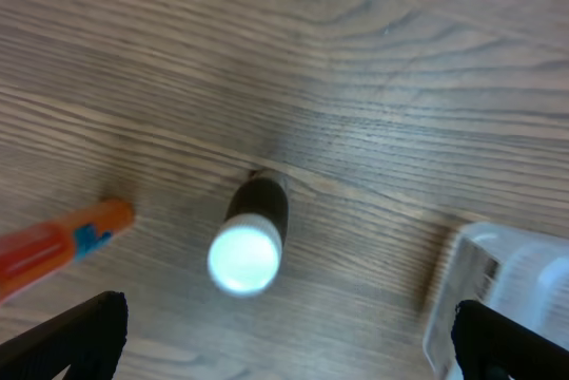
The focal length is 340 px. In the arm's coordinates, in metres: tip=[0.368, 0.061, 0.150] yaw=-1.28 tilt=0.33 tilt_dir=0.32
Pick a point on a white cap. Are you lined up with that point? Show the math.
White cap: at (243, 253)
Going straight down, the gripper lands at: (288, 256)
Gap right in the picture ≈ -0.018 m
Gap up in the picture ≈ 0.003 m
Picture right, in the arm's axes = (cos(yaw), sin(yaw)) = (cos(-1.28), sin(-1.28)) = (0.287, -0.958)
Picture up, in the arm's axes = (-sin(yaw), cos(yaw)) = (0.958, 0.287)
Move = gap right * picture right + gap up * picture up = -0.018 * (0.287, -0.958) + 0.003 * (0.958, 0.287) = (-0.002, 0.018) m
Target = tip + move = (0.368, 0.061) + (-0.002, 0.018) = (0.366, 0.079) m
Length of the move = sqrt((-0.002)^2 + 0.018^2) = 0.018 m
Lined up (within 0.02 m)? 0.018 < 0.02, so yes
